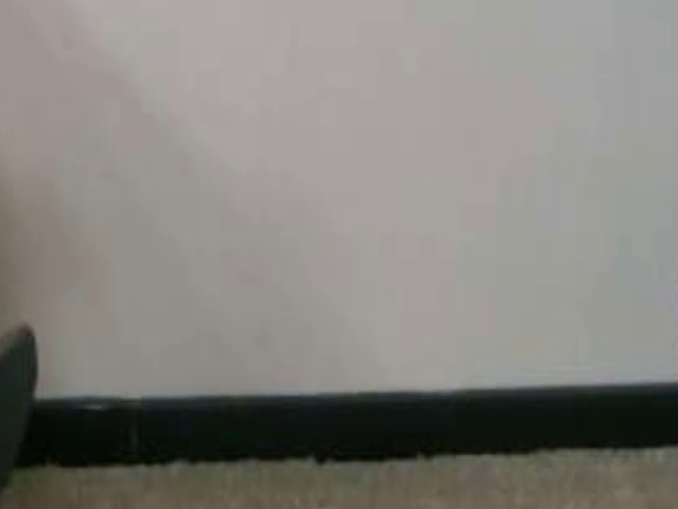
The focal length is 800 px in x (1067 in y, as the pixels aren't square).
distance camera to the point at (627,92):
0.666 meters
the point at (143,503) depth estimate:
0.703 meters
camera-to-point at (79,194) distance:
0.656 meters
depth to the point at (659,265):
0.720 meters
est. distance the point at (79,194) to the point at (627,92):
0.455 meters
